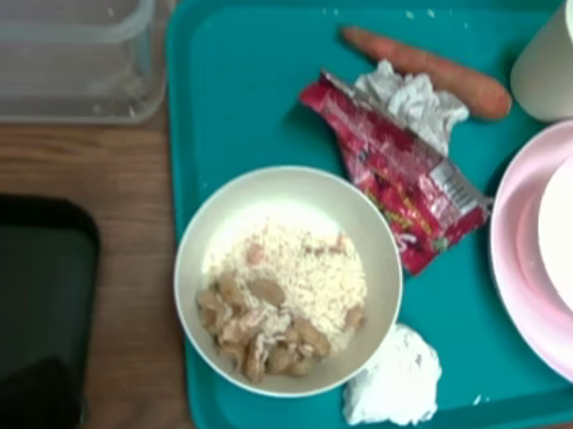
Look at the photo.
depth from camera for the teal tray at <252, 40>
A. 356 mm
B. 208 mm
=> A.
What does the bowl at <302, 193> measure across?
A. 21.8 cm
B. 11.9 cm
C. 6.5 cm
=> B.
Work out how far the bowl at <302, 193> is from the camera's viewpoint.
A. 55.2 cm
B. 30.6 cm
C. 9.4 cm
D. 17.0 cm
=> B.
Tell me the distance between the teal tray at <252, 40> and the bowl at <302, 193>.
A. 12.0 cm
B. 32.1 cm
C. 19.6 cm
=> A.
